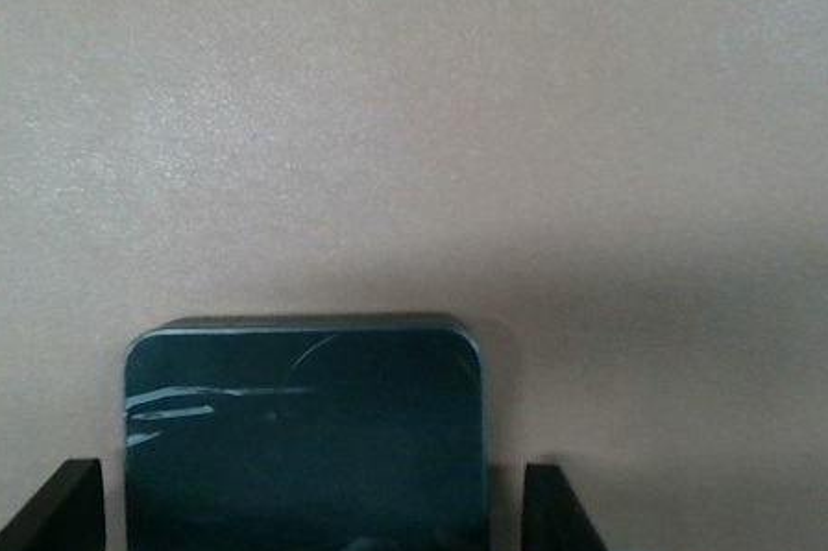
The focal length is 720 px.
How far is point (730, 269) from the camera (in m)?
0.151
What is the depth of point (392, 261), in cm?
15.7
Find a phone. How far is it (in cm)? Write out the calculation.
Position in the image: (307, 500)
Edge pixels: (126, 489), (487, 489)
Span in the image = 487 - 126 = 361 px
Actual span ~ 7.3 cm
Distance from the camera = focal length * actual span / span in the image = 720 * 7.3 / 361 = 14.6 cm
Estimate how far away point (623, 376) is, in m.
0.153
